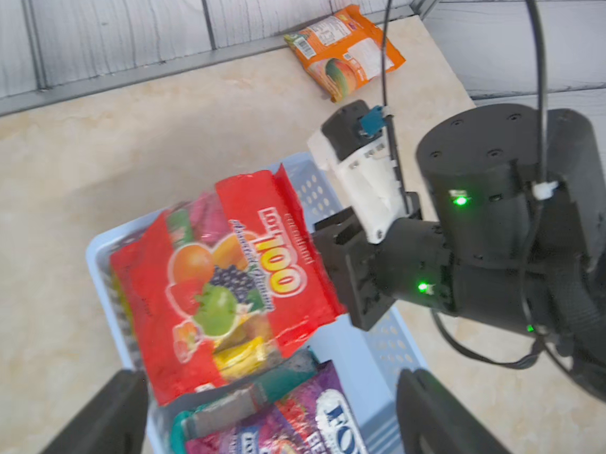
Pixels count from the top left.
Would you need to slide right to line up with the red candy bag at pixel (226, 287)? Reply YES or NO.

NO

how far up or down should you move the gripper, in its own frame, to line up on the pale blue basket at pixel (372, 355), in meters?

Shift 0.277 meters down.

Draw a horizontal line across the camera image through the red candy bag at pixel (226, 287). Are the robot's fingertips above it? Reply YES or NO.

NO.

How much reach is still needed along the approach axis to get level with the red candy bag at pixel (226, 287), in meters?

Approx. 0.167 meters.

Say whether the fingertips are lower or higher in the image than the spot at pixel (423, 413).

In the image, the fingertips appear higher than the spot at pixel (423, 413).

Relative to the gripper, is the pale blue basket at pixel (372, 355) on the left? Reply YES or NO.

NO

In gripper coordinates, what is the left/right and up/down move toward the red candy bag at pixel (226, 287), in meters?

Go 0.030 meters left and 0.126 meters down.

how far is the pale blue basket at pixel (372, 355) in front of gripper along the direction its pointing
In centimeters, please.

That'd be 22.3 centimeters.

